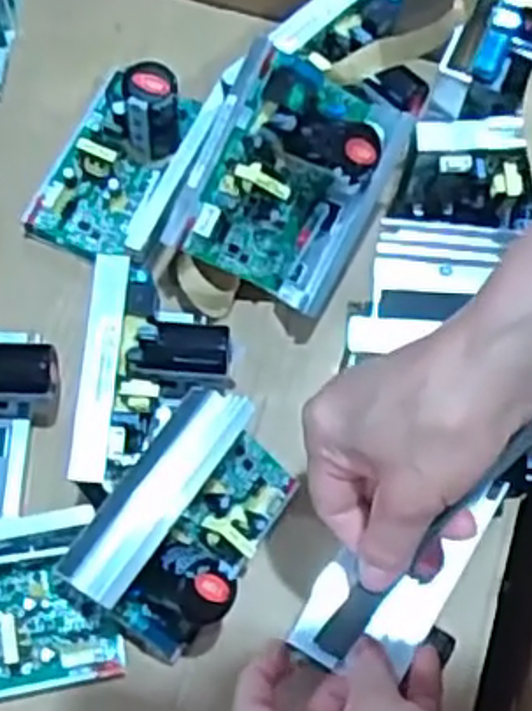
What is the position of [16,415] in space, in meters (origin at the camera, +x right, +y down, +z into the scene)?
(-0.132, 0.032, 0.514)

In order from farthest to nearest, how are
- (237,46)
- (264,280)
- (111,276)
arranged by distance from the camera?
(237,46) > (264,280) > (111,276)

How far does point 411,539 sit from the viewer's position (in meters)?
0.375

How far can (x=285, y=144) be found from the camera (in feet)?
1.660

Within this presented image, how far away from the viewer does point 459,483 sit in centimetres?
35.7

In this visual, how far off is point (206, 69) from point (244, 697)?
0.385m

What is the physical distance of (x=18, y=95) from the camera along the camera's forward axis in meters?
0.598

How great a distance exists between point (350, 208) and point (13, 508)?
0.233 meters

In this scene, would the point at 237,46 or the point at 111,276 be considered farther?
the point at 237,46

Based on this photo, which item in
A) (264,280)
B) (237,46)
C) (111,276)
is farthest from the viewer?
(237,46)

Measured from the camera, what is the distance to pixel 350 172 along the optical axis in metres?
0.480

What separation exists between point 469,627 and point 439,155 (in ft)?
0.794

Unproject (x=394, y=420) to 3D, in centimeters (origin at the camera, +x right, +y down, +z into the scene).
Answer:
(4.5, 2.3, 35.0)

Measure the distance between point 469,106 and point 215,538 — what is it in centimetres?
25.0

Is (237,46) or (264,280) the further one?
(237,46)

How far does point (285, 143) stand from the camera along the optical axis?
0.505 meters

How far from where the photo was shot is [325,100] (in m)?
0.516

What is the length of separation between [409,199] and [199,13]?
0.602ft

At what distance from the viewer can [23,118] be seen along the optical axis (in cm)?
59.6

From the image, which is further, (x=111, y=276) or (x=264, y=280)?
(x=264, y=280)

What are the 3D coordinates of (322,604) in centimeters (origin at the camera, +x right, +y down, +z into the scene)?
(2.4, 10.9, 42.4)

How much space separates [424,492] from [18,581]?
230 millimetres

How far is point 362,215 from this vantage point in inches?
20.13
